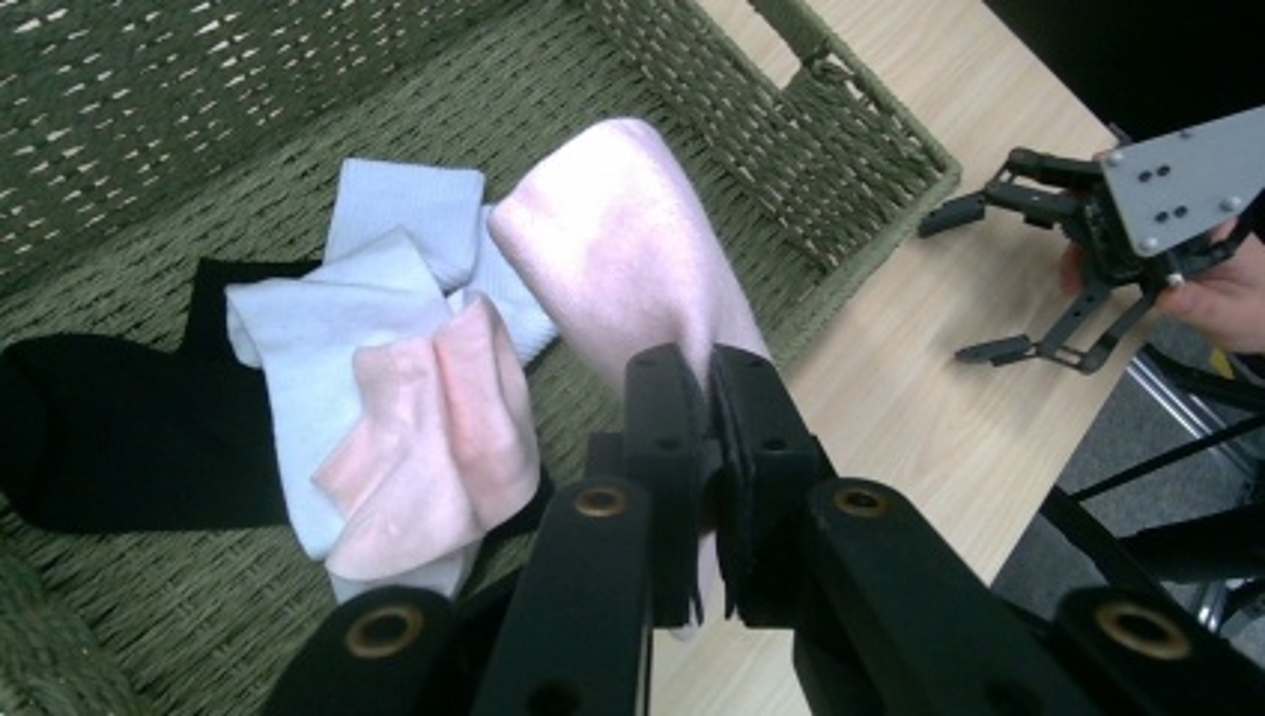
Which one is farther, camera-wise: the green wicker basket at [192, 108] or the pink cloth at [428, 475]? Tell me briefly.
Probably the green wicker basket.
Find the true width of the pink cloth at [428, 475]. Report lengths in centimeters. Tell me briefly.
The pink cloth at [428, 475]: about 8.7 centimeters.
